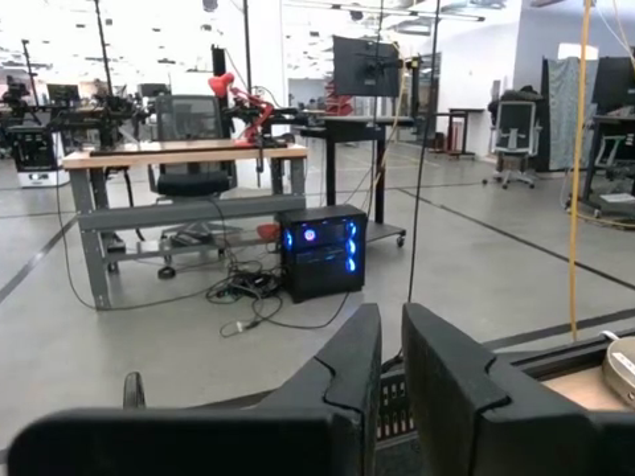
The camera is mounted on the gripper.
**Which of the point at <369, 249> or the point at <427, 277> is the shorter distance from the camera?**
That's the point at <427, 277>.

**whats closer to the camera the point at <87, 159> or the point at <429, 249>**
The point at <87, 159> is in front.

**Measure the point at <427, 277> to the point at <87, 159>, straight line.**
Somewhere around 6.5 feet.

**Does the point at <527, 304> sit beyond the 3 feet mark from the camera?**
Yep.

